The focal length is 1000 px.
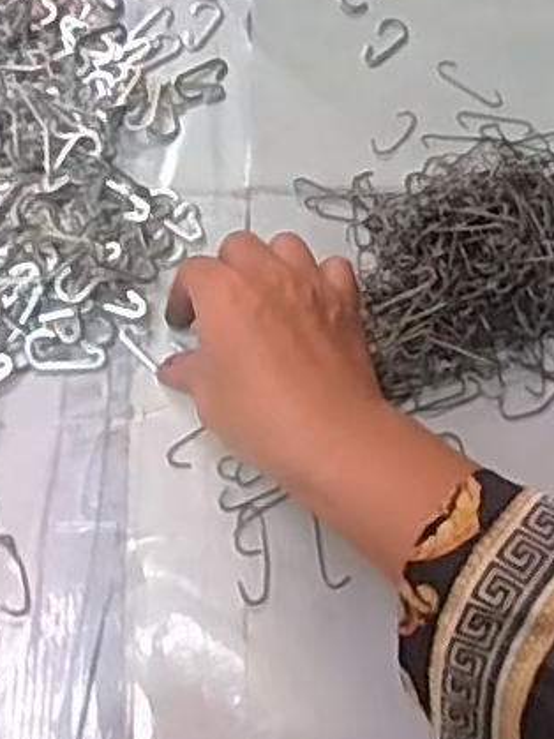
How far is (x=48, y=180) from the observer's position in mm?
480

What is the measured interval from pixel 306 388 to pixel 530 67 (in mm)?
281

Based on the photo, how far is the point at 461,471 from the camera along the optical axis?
370 millimetres

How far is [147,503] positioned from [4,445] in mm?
67

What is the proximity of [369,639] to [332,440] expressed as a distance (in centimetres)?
10.3

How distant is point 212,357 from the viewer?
39.8 centimetres

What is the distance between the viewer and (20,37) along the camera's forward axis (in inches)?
20.40

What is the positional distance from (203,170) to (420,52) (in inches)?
5.83

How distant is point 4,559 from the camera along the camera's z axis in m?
0.431

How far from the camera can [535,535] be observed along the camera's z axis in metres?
0.353

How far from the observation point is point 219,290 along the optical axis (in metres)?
0.400

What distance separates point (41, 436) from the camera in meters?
0.451

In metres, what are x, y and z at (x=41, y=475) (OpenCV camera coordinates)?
(-0.101, 0.043, 0.444)

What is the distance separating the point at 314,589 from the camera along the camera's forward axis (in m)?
0.438

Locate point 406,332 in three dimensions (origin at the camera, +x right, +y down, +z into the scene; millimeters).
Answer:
(60, -19, 471)

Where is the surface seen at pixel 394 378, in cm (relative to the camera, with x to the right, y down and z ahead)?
(5.4, 0.2, 47.2)

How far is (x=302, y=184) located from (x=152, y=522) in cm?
18.3

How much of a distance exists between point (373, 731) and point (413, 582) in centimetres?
9.0
